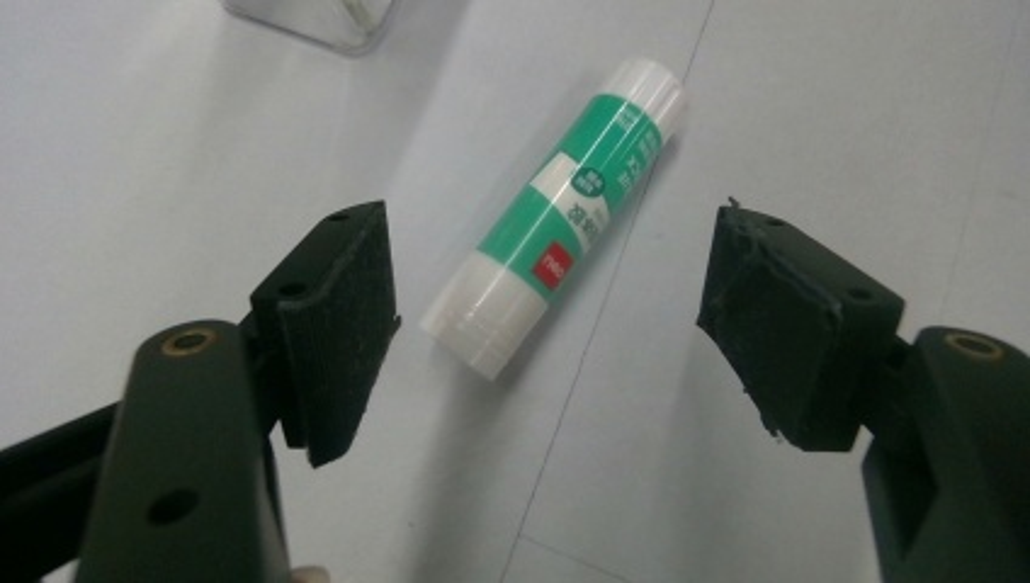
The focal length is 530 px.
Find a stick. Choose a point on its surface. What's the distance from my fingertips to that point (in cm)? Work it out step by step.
Where the fingertips would meet: pixel (538, 268), depth ≈ 10.8 cm
Stick: pixel (559, 229), depth ≈ 13.7 cm
Forward = object depth − fingertip depth = 13.7 − 10.8 = 2.9 cm
Right of the fingertips ≈ 0.7 cm
Down from the fingertips ≈ -1.2 cm
Straight-line distance = √(forward² + right² + down²) = √(2.9² + 0.7² + (-1.2)²) = 3.2 cm
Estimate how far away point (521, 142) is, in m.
0.168
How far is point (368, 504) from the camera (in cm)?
14.9
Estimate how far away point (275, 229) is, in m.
0.166
